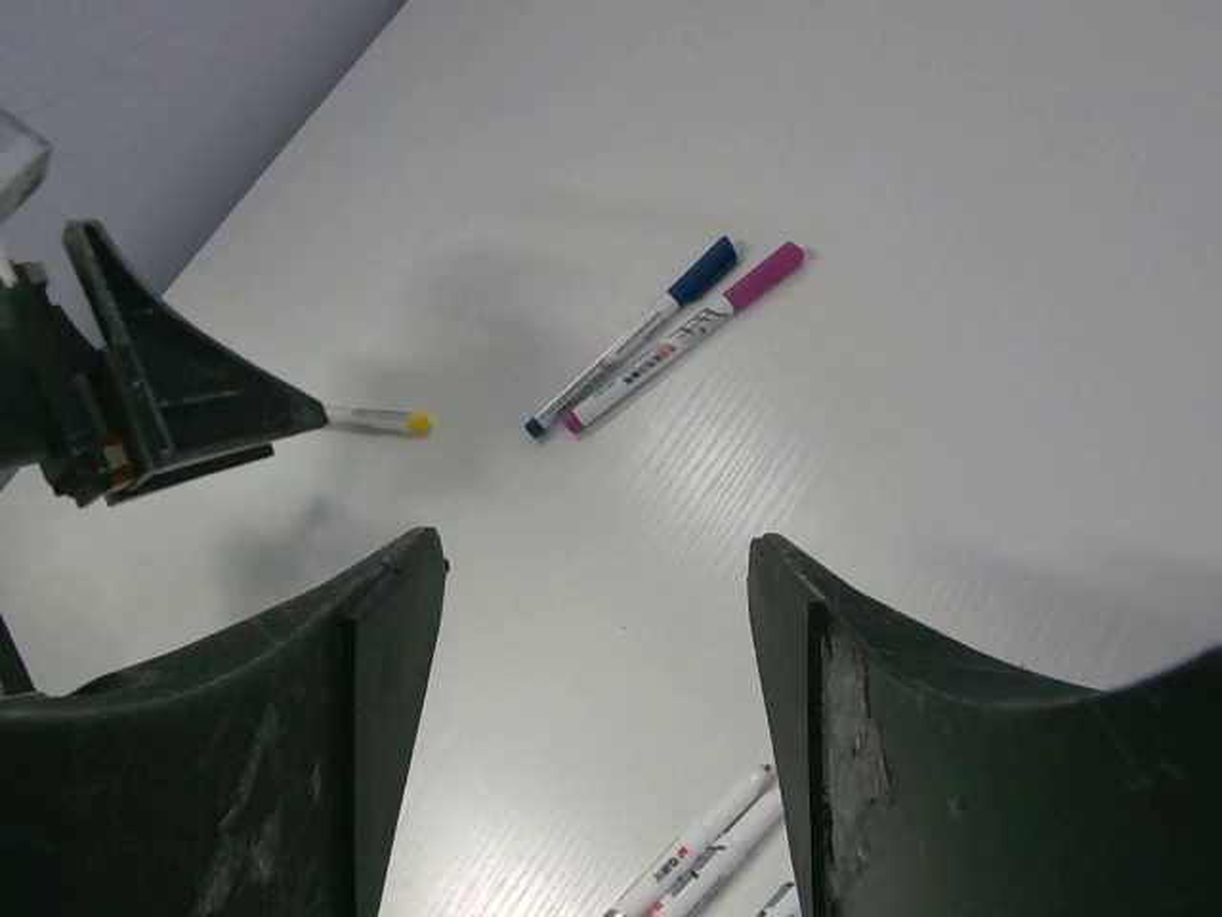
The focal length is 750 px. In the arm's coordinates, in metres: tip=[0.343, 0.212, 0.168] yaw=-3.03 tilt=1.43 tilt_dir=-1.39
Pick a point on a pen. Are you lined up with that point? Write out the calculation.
Pen: at (718, 258)
Where the gripper would land if lowered vertically: (805, 697)
Offset right in the picture ≈ -0.015 m
Offset up in the picture ≈ 0.214 m
Picture right, in the arm's axes = (cos(yaw), sin(yaw)) = (cos(-3.03), sin(-3.03)) = (-0.994, -0.111)
Picture up, in the arm's axes = (-sin(yaw), cos(yaw)) = (0.111, -0.994)
Move = offset right · picture right + offset up · picture up = -0.015 · (-0.994, -0.111) + 0.214 · (0.111, -0.994) = (0.039, -0.211) m
New position = tip + move = (0.343, 0.212) + (0.039, -0.211) = (0.382, 0.001) m
Length of the move = √(0.039² + (-0.211)²) = 0.215 m
Lined up (within 0.02 m)? 0.215 ≥ 0.02, so no
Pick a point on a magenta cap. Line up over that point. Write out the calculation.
Magenta cap: at (787, 258)
Where the gripper would land if lowered vertically: (805, 697)
Offset right in the picture ≈ 0.018 m, after correcting for the viewing angle (in raw pixels, the point is left of the landing spot)
Offset up in the picture ≈ 0.200 m
Picture right, in the arm's axes = (cos(yaw), sin(yaw)) = (cos(-3.03), sin(-3.03)) = (-0.994, -0.111)
Picture up, in the arm's axes = (-sin(yaw), cos(yaw)) = (0.111, -0.994)
Move = offset right · picture right + offset up · picture up = 0.018 · (-0.994, -0.111) + 0.200 · (0.111, -0.994) = (0.004, -0.201) m
New position = tip + move = (0.343, 0.212) + (0.004, -0.201) = (0.347, 0.011) m
Length of the move = √(0.004² + (-0.201)²) = 0.201 m
Lined up already (within 0.02 m)? 0.201 ≥ 0.02, so no
